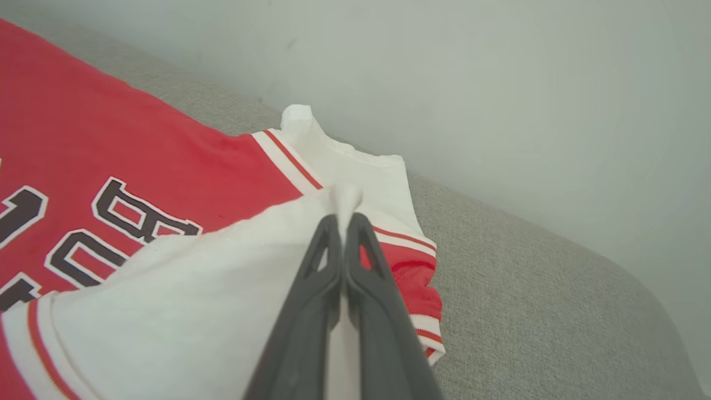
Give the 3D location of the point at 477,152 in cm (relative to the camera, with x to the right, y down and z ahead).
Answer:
(15.2, -5.9, 44.4)

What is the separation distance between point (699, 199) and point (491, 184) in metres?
0.237

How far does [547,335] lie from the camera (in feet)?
0.776

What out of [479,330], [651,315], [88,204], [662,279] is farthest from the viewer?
[662,279]

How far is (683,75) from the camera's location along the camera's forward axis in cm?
33.7

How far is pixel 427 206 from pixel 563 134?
0.725ft

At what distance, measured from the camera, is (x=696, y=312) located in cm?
49.9

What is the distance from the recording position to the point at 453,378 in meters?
0.189

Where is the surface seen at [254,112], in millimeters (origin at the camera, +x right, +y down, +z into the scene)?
(-89, -78, 319)

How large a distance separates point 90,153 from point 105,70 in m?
0.111

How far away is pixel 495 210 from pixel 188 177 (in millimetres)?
267

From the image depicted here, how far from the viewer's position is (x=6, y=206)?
173mm

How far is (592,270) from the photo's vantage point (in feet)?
1.047

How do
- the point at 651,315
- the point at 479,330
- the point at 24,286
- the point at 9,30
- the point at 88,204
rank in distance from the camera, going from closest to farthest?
the point at 24,286
the point at 88,204
the point at 479,330
the point at 9,30
the point at 651,315

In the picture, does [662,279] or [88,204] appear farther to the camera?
[662,279]

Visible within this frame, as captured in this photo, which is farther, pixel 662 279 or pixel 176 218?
pixel 662 279

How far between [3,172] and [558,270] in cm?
38.7

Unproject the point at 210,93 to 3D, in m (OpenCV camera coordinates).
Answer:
(-0.128, -0.094, 0.316)

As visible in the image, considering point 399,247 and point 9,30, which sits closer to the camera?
point 399,247

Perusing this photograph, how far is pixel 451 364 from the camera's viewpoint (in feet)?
0.638

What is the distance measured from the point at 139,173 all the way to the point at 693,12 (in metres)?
0.469

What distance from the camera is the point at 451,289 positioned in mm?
234

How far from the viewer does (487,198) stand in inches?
18.79
